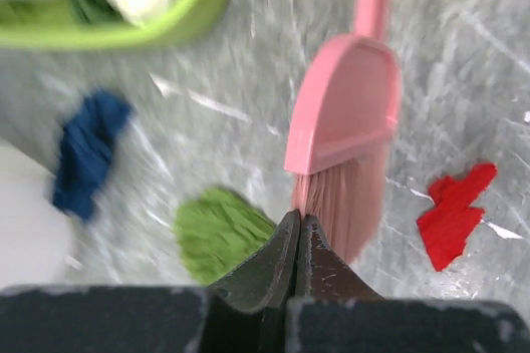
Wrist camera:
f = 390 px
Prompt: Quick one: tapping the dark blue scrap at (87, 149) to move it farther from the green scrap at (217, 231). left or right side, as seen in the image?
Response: Right.

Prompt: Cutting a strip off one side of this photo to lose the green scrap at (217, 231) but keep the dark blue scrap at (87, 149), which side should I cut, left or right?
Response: Right.

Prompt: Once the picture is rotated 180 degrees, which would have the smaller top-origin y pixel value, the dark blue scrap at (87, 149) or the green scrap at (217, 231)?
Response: The green scrap.

